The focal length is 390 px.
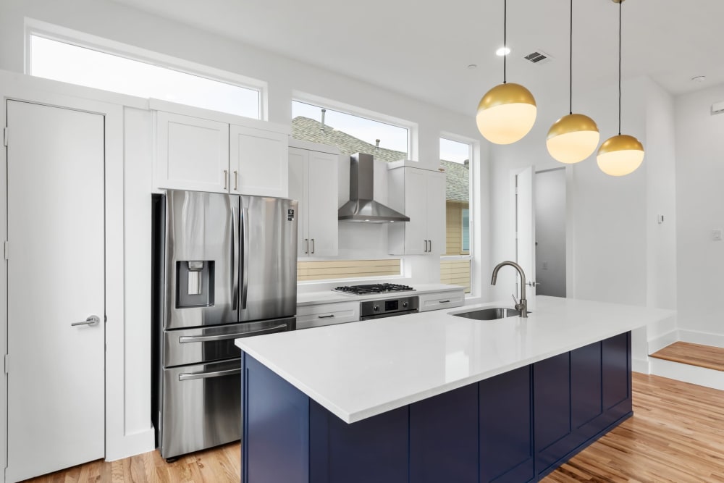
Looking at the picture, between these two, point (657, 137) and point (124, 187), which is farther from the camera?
point (657, 137)

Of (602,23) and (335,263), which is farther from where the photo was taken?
(335,263)

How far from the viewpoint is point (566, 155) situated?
90.2 inches

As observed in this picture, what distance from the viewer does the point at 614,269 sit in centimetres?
438

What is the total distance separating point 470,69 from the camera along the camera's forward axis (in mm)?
3947

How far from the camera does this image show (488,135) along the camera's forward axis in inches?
80.4

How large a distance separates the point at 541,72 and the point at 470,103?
3.44ft

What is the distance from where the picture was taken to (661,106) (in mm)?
4449

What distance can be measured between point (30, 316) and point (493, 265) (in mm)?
5037

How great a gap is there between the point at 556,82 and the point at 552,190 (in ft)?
4.20

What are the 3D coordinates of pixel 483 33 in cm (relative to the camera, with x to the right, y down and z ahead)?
(101, -173, 328)

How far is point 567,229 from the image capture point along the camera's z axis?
474 centimetres

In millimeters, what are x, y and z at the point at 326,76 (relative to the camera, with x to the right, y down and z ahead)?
(-356, -1673, 3994)

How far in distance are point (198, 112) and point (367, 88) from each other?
2.16 m

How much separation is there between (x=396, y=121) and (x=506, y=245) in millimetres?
2273

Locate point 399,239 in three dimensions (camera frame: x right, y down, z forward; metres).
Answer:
(0.42, -0.02, 4.39)

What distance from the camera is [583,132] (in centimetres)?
220

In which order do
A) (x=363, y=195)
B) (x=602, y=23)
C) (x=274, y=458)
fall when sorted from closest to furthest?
(x=274, y=458) < (x=602, y=23) < (x=363, y=195)

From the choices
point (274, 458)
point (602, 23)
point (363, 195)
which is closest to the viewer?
point (274, 458)

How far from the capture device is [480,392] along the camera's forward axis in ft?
6.12

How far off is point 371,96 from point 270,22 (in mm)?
1509

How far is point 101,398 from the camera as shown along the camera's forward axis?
2482 mm

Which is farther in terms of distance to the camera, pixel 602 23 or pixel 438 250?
pixel 438 250
